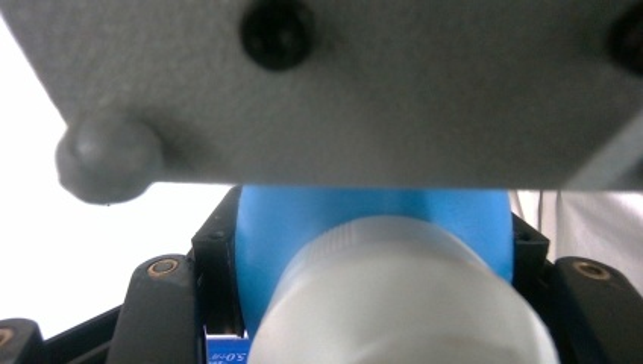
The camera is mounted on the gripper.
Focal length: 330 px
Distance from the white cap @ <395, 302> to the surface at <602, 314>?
4.0 cm
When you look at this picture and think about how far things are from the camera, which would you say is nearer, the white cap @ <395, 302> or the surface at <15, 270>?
the white cap @ <395, 302>
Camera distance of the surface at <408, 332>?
4.2 cm
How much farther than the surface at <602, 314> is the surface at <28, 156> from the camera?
24.9 cm
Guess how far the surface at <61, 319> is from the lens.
33.3 cm
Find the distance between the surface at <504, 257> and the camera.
7.1 cm
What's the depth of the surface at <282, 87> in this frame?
3.6 cm
